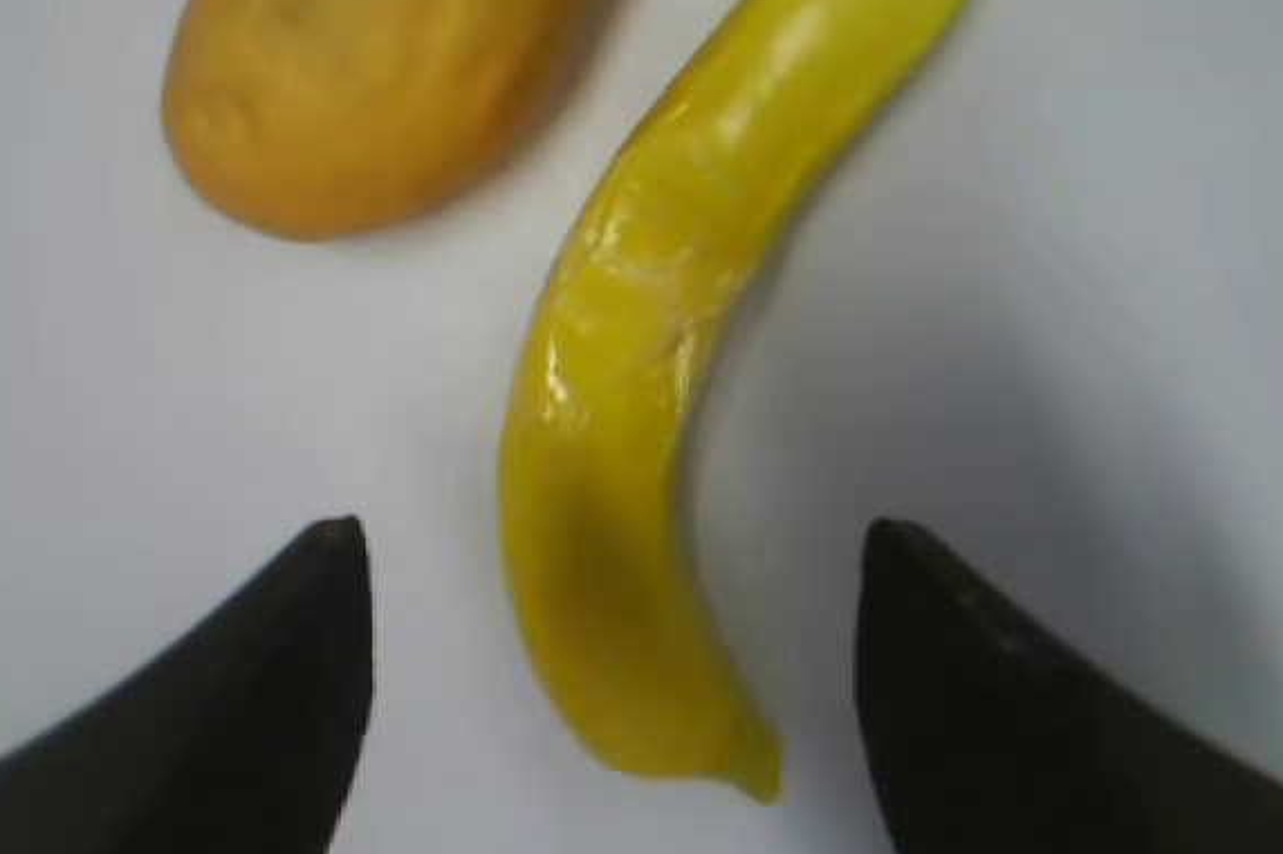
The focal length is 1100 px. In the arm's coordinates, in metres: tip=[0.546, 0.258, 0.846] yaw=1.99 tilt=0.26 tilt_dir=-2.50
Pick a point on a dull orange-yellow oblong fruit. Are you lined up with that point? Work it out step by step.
Dull orange-yellow oblong fruit: pixel (407, 5)
Going straight down, the gripper lands at: (628, 464)
Error right in the image: about -0.033 m
Error up in the image: about 0.072 m
Image right, in the arm's axes = (cos(yaw), sin(yaw)) = (cos(1.99), sin(1.99)) = (-0.407, 0.913)
Image up, in the arm's axes = (-sin(yaw), cos(yaw)) = (-0.913, -0.407)
Move = error right * image right + error up * image up = -0.033 * (-0.407, 0.913) + 0.072 * (-0.913, -0.407) = (-0.052, -0.059) m
Goal = tip + move = (0.546, 0.258) + (-0.052, -0.059) = (0.494, 0.199) m
Distance to move = sqrt((-0.052)^2 + (-0.059)^2) = 0.079 m
Lined up (within 0.02 m)? 0.079 >= 0.02, so no
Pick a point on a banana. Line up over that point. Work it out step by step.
Banana: pixel (653, 341)
Going straight down, the gripper lands at: (628, 464)
Error right in the image: about 0.004 m
Error up in the image: about 0.020 m
Image right, in the arm's axes = (cos(yaw), sin(yaw)) = (cos(1.99), sin(1.99)) = (-0.407, 0.913)
Image up, in the arm's axes = (-sin(yaw), cos(yaw)) = (-0.913, -0.407)
Move = error right * image right + error up * image up = 0.004 * (-0.407, 0.913) + 0.020 * (-0.913, -0.407) = (-0.020, -0.004) m
Goal = tip + move = (0.546, 0.258) + (-0.020, -0.004) = (0.526, 0.254) m
Distance to move = sqrt((-0.020)^2 + (-0.004)^2) = 0.02040 m
Already lined up (within 0.02 m)? 0.02040 >= 0.02, so no
